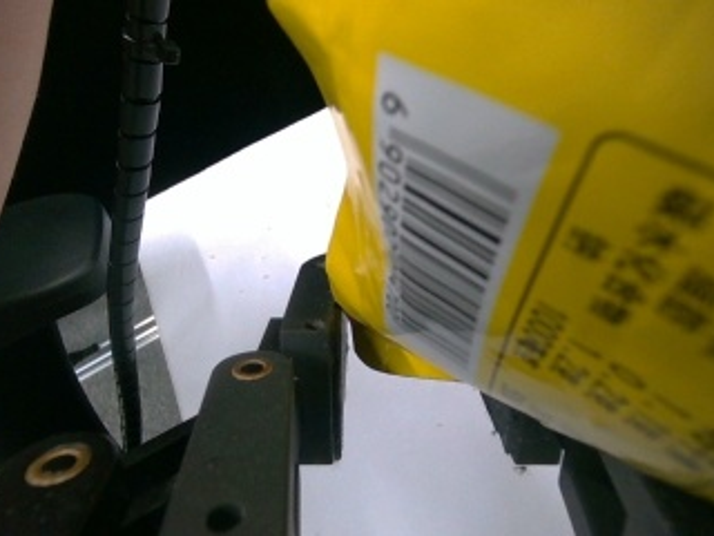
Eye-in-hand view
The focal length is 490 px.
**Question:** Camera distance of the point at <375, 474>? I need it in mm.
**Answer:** Approximately 192 mm

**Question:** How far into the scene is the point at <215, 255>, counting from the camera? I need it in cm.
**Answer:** Approximately 30.1 cm

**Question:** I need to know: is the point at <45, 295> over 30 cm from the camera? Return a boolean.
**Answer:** False

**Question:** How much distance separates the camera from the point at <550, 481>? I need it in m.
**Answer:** Approximately 0.173 m

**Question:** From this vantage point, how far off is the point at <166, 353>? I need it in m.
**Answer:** Approximately 0.262 m

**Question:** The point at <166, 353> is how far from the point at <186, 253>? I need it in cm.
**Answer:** Approximately 7.4 cm

